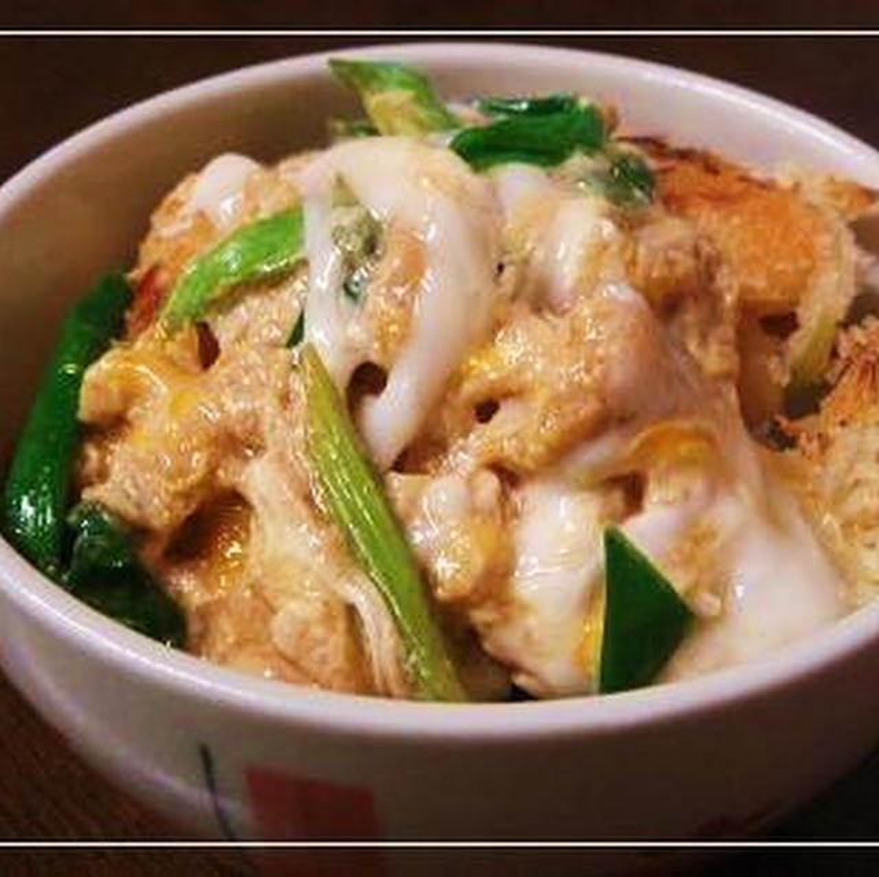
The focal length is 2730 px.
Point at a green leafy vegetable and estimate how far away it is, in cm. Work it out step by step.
Pixel: (372, 531)
Edges: (301, 353), (447, 699)
Size in pixels = sqrt((447 - 301)**2 + (699 - 353)**2) = 376 px
Actual size ~ 5.3 cm
Distance = focal length * actual size / size in pixels = 2730 * 5.3 / 376 = 38.5 cm
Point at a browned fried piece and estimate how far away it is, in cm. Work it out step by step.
Pixel: (743, 224)
Edges: (637, 139), (806, 284)
Size in pixels = sqrt((806 - 637)**2 + (284 - 139)**2) = 223 px
Actual size ~ 3.6 cm
Distance = focal length * actual size / size in pixels = 2730 * 3.6 / 223 = 44.1 cm
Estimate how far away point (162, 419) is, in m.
0.40
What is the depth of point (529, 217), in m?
0.41
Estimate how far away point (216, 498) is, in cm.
40.4
